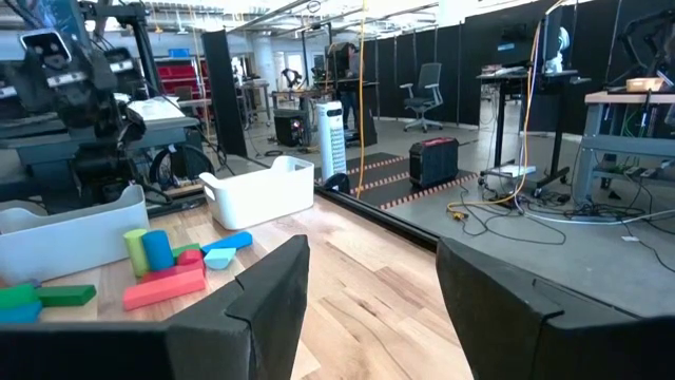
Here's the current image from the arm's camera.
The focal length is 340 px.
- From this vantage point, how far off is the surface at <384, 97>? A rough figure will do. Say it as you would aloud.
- Nineteen feet
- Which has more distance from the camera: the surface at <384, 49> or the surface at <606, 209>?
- The surface at <384, 49>
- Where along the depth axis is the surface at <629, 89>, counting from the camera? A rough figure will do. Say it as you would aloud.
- Seven feet
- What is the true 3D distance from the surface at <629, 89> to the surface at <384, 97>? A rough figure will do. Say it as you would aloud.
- Thirteen feet
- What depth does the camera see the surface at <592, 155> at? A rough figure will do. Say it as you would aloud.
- Eight feet
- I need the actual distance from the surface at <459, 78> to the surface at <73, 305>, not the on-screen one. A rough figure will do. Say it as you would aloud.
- Seventeen feet
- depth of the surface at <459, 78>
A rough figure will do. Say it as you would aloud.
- Sixteen feet
